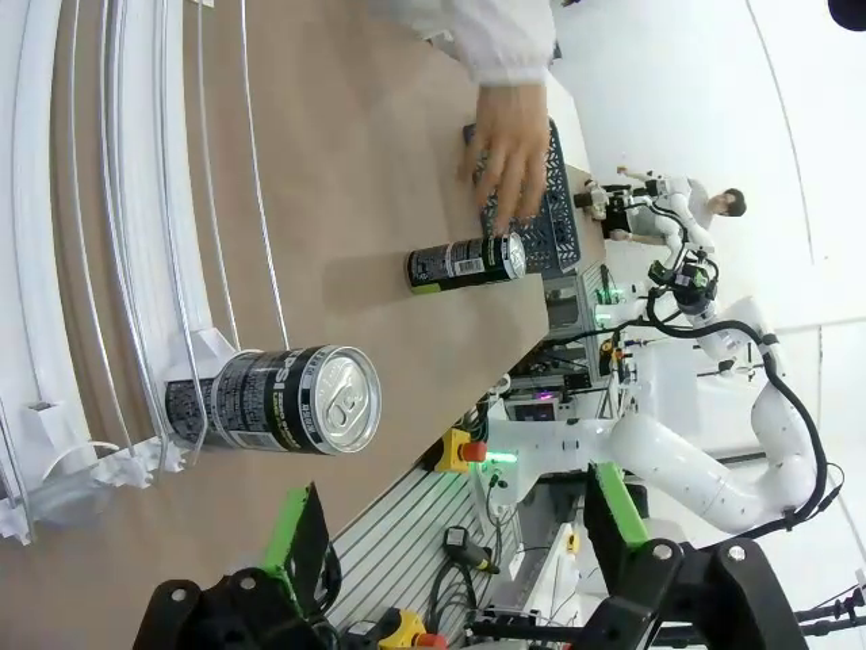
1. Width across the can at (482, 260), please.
5.2 cm.
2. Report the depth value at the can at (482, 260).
55.4 cm.
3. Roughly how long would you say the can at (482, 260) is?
14.4 cm.
